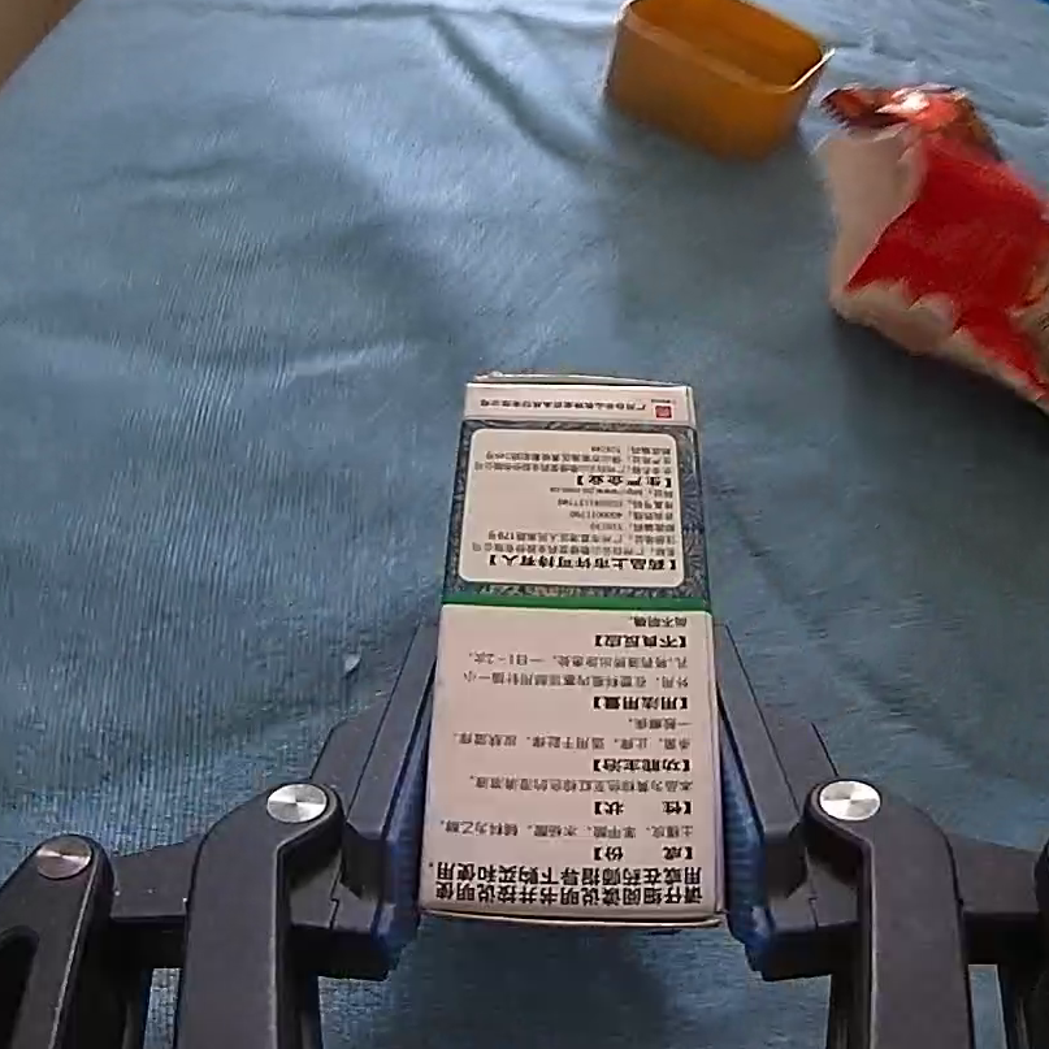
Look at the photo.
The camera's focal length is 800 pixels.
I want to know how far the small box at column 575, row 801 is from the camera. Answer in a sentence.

Looking through the camera, the small box at column 575, row 801 is about 8.3 cm away.

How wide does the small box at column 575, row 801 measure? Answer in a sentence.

The width of the small box at column 575, row 801 is 3.3 cm.

